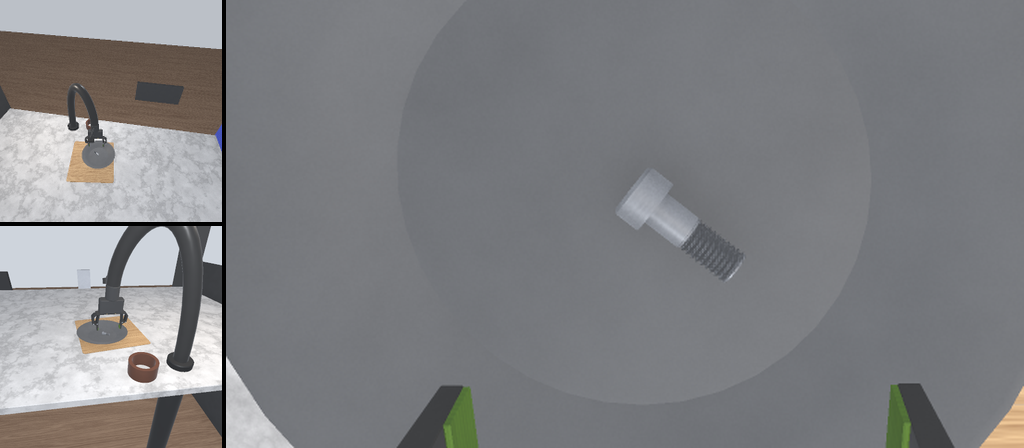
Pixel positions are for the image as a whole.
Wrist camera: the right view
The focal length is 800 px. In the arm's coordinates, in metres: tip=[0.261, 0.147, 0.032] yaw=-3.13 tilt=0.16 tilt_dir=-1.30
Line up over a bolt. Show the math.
Bolt: pixel (678, 224)
Where the gripper would land: (699, 331)
Error right in the image ≈ -0.004 m
Error up in the image ≈ 0.034 m
Image right, in the arm's axes = (cos(yaw), sin(yaw)) = (cos(-3.13), sin(-3.13)) = (-1.000, -0.012)
Image up, in the arm's axes = (-sin(yaw), cos(yaw)) = (0.012, -1.000)
Move = error right · image right + error up · image up = -0.004 · (-1.000, -0.012) + 0.034 · (0.012, -1.000) = (0.004, -0.034) m
Goal = tip + move = (0.261, 0.147) + (0.004, -0.034) = (0.265, 0.113) m
Distance to move = √(0.004² + (-0.034)²) = 0.034 m
Lined up before the move (within 0.02 m)? 0.034 ≥ 0.02, so no
